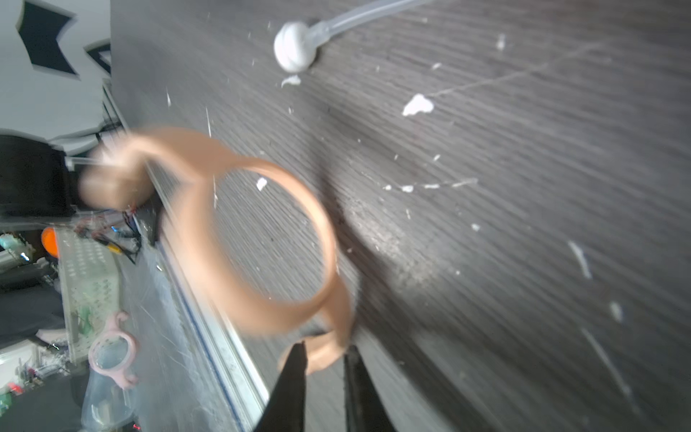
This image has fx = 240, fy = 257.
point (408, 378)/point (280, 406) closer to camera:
Point (280, 406).
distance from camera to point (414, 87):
8.8 centimetres.
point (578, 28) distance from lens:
6.0 centimetres.
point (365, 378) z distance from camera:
7.6 centimetres.
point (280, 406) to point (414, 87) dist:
10.4 centimetres.
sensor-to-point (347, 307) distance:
11.5 centimetres.
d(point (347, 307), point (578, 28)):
11.4 centimetres.
